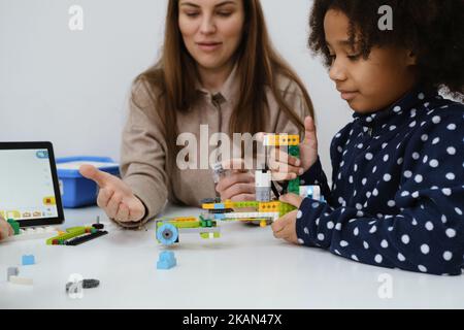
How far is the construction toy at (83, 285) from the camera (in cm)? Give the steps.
Endpoints: (65, 288), (100, 281)
Physical size ≈ 3.7 cm
Size in pixels = sqrt((100 - 65)^2 + (288 - 281)^2) = 36 px
Focal length ≈ 580 px
Depth = focal length * physical size / size in pixels = 580 * 3.7 / 36 = 59.6 cm
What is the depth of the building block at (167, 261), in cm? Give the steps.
Endpoints: (156, 261), (176, 261)
Physical size ≈ 2.4 cm
Size in pixels = 176 - 156 = 20 px
Depth = focal length * physical size / size in pixels = 580 * 2.4 / 20 = 69.6 cm
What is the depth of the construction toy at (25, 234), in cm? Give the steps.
Endpoints: (5, 238), (56, 234)
Physical size ≈ 7.7 cm
Size in pixels = sqrt((56 - 5)^2 + (238 - 234)^2) = 51 px
Depth = focal length * physical size / size in pixels = 580 * 7.7 / 51 = 87.6 cm
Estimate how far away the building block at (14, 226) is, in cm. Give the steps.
Endpoints: (10, 218), (18, 234)
Physical size ≈ 2.7 cm
Size in pixels = sqrt((18 - 10)^2 + (234 - 218)^2) = 18 px
Depth = focal length * physical size / size in pixels = 580 * 2.7 / 18 = 87.0 cm
